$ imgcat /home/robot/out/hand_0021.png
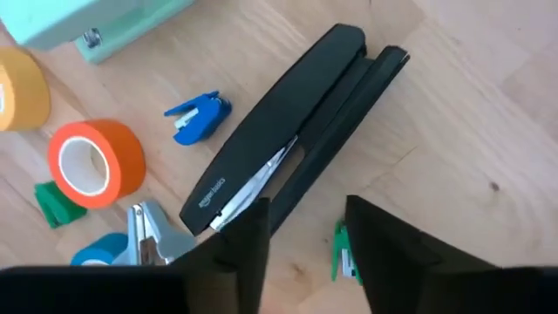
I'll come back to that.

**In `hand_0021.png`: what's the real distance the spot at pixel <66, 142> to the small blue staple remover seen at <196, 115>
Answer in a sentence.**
Going straight from the spot at pixel <66, 142> to the small blue staple remover seen at <196, 115> covers 9.6 centimeters.

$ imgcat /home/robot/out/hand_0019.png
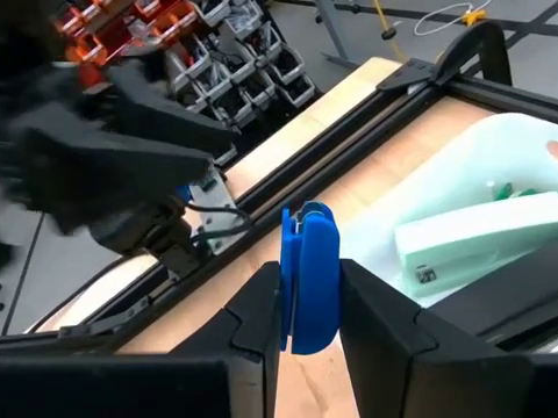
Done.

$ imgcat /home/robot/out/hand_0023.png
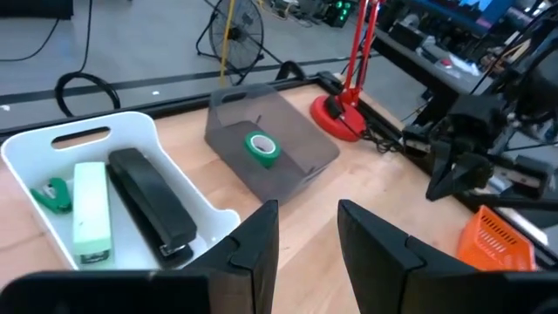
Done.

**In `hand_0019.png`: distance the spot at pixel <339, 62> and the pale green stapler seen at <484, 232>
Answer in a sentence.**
The spot at pixel <339, 62> and the pale green stapler seen at <484, 232> are 239.5 centimeters apart.

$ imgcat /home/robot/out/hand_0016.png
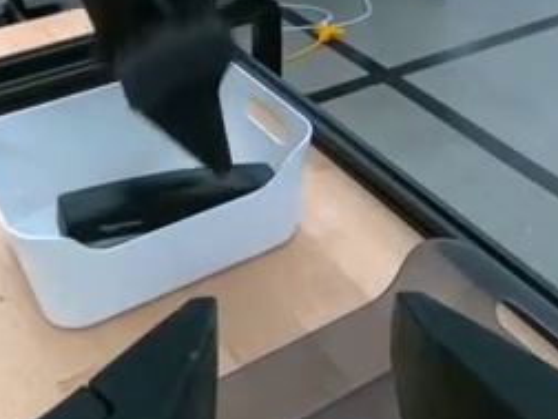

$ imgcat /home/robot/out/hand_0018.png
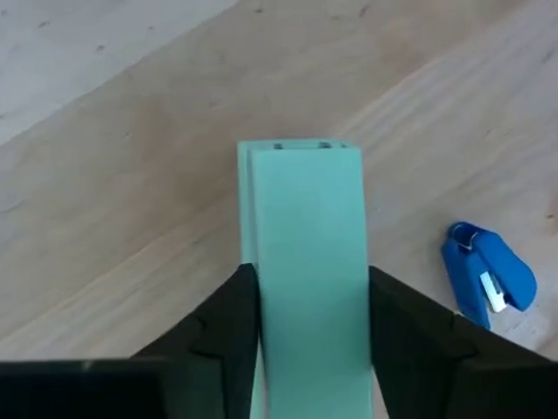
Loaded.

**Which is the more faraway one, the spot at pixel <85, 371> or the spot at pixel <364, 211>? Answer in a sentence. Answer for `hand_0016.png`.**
Between the spot at pixel <85, 371> and the spot at pixel <364, 211>, the greater distance from the camera belongs to the spot at pixel <364, 211>.

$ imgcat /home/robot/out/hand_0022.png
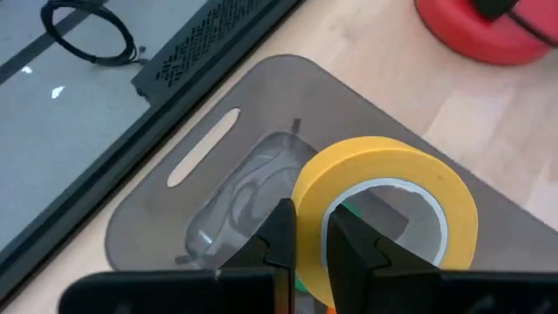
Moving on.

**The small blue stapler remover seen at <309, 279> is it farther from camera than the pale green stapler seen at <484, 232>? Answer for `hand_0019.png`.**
No

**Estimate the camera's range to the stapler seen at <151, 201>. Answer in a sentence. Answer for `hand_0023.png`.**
The stapler seen at <151, 201> lies at roughly 28.8 centimeters from the camera.

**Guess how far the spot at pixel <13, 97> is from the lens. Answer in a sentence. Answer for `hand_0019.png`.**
The camera depth at the spot at pixel <13, 97> is 17.3 centimeters.

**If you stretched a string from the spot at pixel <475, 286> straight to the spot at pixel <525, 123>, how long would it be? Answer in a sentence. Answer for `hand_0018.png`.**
Going straight from the spot at pixel <475, 286> to the spot at pixel <525, 123> covers 6.5 centimeters.

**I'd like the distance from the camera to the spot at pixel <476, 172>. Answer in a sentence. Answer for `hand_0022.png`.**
Measured from the camera, the spot at pixel <476, 172> is 22.1 centimeters away.

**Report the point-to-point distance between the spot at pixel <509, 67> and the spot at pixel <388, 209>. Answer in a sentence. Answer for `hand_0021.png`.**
In the real scene, the spot at pixel <509, 67> and the spot at pixel <388, 209> are separated by 9.5 centimeters, point to point.

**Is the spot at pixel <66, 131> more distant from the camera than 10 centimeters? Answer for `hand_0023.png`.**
Yes

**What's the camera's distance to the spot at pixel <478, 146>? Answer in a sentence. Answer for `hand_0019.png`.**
The image puts the spot at pixel <478, 146> at a depth of 27.9 centimeters.

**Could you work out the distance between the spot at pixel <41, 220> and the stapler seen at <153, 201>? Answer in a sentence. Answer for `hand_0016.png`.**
The spot at pixel <41, 220> and the stapler seen at <153, 201> sit about 10.3 centimeters from each other.

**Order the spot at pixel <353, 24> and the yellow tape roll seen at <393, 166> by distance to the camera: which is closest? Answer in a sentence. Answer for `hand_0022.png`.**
Weighing the spot at pixel <353, 24> against the yellow tape roll seen at <393, 166> for camera distance, the nearer is the yellow tape roll seen at <393, 166>.

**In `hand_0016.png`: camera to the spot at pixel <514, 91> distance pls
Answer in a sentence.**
The distance between the lens and the spot at pixel <514, 91> is 236.2 centimeters.

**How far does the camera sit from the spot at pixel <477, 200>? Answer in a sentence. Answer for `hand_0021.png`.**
The camera depth at the spot at pixel <477, 200> is 15.5 centimeters.

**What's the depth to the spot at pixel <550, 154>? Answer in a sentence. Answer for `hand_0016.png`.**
The spot at pixel <550, 154> lies at roughly 209.2 centimeters from the camera.

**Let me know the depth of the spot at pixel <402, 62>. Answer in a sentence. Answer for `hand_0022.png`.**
The z-distance from the camera to the spot at pixel <402, 62> is 24.8 centimeters.

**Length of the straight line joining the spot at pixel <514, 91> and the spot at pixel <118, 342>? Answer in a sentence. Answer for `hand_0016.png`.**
Measured point to point, the spot at pixel <514, 91> and the spot at pixel <118, 342> are 217.3 centimeters apart.

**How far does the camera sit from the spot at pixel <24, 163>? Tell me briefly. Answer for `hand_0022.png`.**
The depth of the spot at pixel <24, 163> is 20.7 centimeters.

